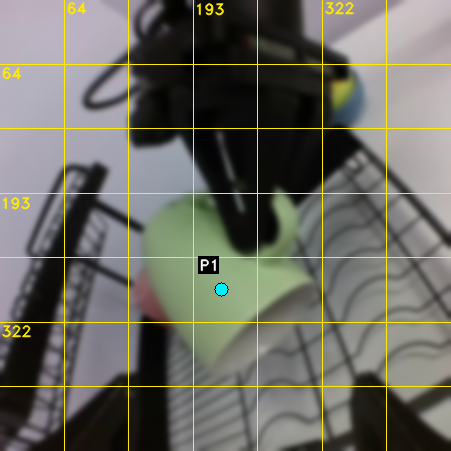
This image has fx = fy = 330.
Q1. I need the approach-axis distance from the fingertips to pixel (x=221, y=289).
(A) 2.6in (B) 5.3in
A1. (A) 2.6in

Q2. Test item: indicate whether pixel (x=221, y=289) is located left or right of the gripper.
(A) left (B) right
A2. (A) left

